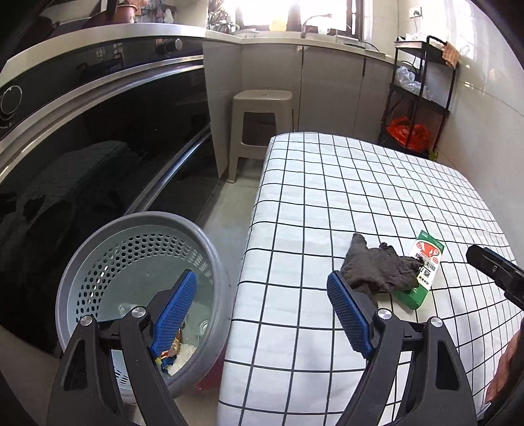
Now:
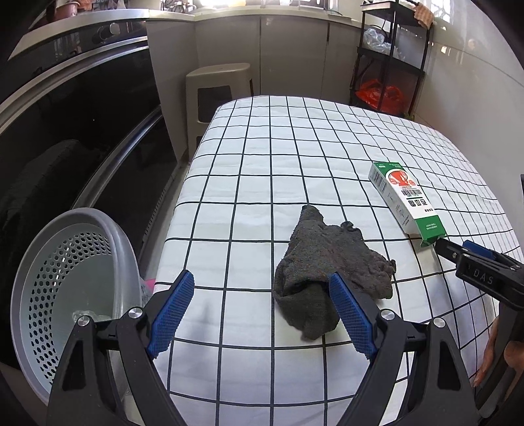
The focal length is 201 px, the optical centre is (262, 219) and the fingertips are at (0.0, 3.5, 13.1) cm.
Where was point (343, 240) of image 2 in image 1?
[380, 256]
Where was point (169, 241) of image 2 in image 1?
[253, 250]
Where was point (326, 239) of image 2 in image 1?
[369, 256]
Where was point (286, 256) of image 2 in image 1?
[343, 267]
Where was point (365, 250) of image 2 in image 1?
[397, 258]
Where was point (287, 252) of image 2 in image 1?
[344, 264]
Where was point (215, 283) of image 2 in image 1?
[294, 283]
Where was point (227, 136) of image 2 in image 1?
[288, 168]
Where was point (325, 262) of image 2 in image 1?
[371, 270]
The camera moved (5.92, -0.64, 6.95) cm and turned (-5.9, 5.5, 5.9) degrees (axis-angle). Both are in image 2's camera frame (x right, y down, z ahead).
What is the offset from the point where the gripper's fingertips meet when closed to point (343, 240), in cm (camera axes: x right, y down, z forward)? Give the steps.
Match in image 1: (380, 256)
Lens distortion: too large to triangulate
Estimated depth ≈ 15.3 cm
Right of the camera ≈ 6.5 cm
Down from the camera ≈ 1.7 cm
Offset = (right, down, depth) − fingertips = (6.5, 1.7, 15.3) − (0.0, 3.5, 13.1) = (6.5, -1.8, 2.2) cm
Would the fingertips close on that exact spot? no
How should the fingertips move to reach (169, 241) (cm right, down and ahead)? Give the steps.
Match in image 1: (253, 250)
Lens distortion: too large to triangulate
Estimated depth ≈ 18.2 cm
Right of the camera ≈ -9.1 cm
Down from the camera ≈ 2.2 cm
Offset = (right, down, depth) − fingertips = (-9.1, 2.2, 18.2) − (0.0, 3.5, 13.1) = (-9.1, -1.3, 5.1) cm
Would the fingertips close on that exact spot? no
